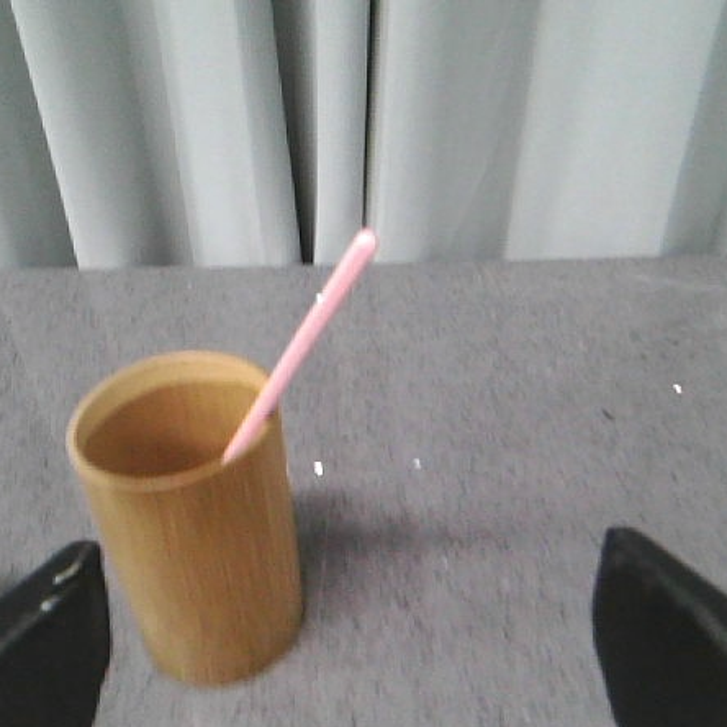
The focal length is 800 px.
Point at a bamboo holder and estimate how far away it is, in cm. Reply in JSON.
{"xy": [198, 531], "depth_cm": 30.0}
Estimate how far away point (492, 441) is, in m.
0.48
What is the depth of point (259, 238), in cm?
65.0
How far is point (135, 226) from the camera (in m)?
0.67
